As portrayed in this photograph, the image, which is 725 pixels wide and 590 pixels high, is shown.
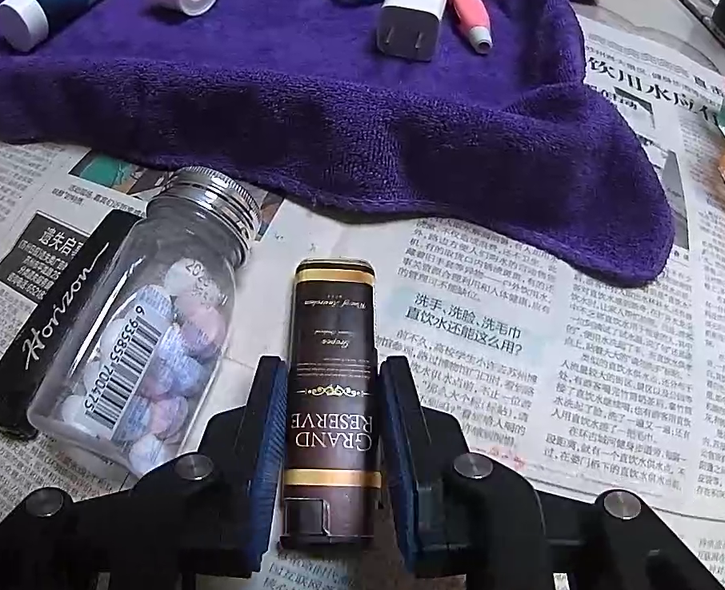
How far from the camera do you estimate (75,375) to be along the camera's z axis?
9.5cm

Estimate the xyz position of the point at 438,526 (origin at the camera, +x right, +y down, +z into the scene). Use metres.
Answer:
(0.013, 0.037, 0.073)

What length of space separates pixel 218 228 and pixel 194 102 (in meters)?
0.05

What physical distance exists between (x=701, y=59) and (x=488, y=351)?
269 millimetres

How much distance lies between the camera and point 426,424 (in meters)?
0.10

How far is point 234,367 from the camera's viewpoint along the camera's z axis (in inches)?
5.03

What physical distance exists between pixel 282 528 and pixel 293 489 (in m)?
0.01

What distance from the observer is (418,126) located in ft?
0.44

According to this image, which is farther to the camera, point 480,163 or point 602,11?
point 602,11

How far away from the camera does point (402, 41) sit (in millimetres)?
188

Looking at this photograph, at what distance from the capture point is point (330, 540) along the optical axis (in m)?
0.10

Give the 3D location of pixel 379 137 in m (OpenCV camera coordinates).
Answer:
(0.005, -0.045, 0.136)

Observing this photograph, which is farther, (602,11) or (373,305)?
(602,11)

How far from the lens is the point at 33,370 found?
11.1cm

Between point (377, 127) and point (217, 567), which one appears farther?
point (377, 127)

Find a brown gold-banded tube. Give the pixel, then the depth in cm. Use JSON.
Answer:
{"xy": [333, 383], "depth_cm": 11.3}

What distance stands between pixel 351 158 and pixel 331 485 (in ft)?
0.29

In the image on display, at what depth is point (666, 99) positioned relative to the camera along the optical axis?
20.5cm
